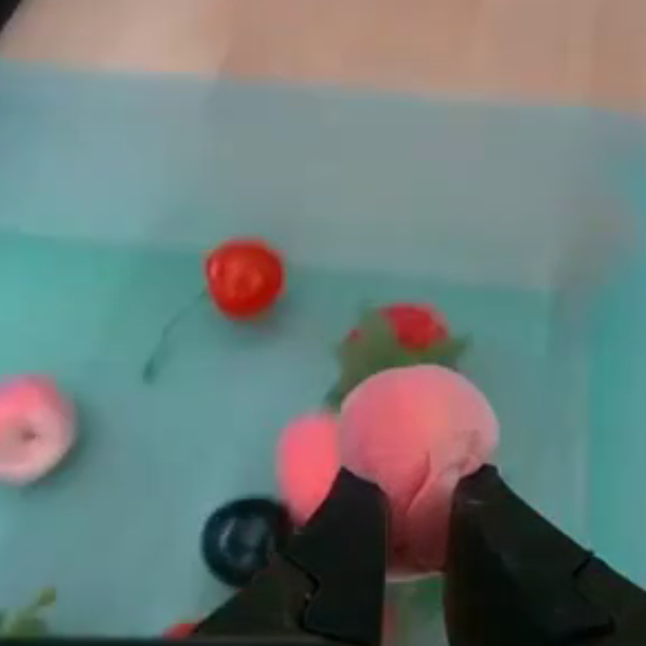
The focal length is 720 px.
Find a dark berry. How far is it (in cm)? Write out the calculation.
Location: (239, 540)
Opposite edges: (209, 573), (273, 499)
Apparent size = sqrt((273 - 209)^2 + (573 - 499)^2) = 98 px
Real size ≈ 2.5 cm
Distance = focal length * real size / apparent size = 720 * 2.5 / 98 = 18.4 cm
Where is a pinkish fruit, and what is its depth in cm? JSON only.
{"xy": [417, 437], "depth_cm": 9.9}
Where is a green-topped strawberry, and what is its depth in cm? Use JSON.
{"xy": [404, 326], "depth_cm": 19.8}
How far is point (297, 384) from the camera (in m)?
0.225
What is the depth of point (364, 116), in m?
0.201
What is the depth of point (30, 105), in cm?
22.2
